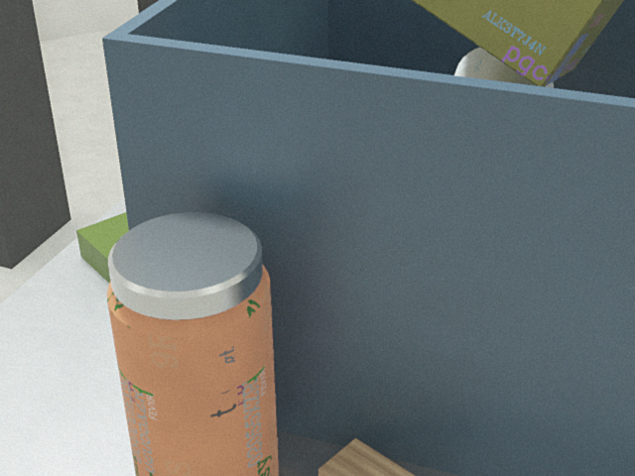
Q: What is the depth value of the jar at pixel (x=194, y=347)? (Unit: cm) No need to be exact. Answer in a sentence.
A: From the lens, the jar at pixel (x=194, y=347) is about 40 cm away.
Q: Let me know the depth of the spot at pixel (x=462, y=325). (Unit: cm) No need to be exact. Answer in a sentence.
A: The depth of the spot at pixel (x=462, y=325) is 44 cm.
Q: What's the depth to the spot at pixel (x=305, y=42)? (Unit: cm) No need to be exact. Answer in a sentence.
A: Measured from the camera, the spot at pixel (x=305, y=42) is 66 cm away.
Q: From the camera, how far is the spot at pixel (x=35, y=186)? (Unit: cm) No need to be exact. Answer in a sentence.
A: The photo places the spot at pixel (x=35, y=186) at a depth of 235 cm.
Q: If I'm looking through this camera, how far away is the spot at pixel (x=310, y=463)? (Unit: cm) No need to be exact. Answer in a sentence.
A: The depth of the spot at pixel (x=310, y=463) is 50 cm.
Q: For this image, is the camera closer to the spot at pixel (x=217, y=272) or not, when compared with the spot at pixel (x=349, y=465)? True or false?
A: True.
